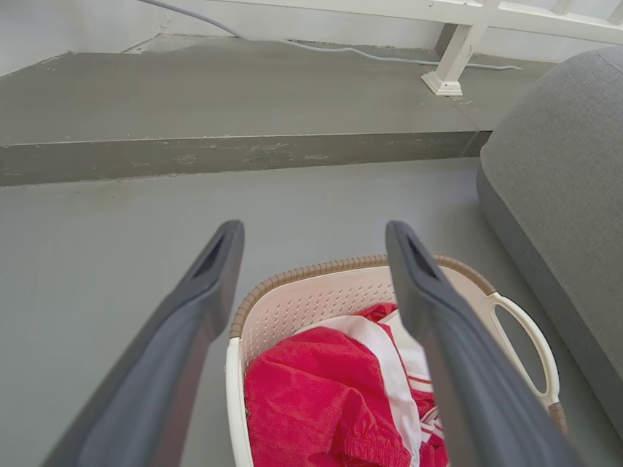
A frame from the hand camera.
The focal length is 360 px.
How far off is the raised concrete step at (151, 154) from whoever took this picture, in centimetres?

52.5 cm

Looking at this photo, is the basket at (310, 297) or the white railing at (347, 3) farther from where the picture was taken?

The white railing

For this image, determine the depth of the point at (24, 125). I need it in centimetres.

47.2 cm

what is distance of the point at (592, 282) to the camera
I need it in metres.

0.415 m

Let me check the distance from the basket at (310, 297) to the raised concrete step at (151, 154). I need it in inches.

13.2 in

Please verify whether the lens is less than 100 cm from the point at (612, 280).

Yes

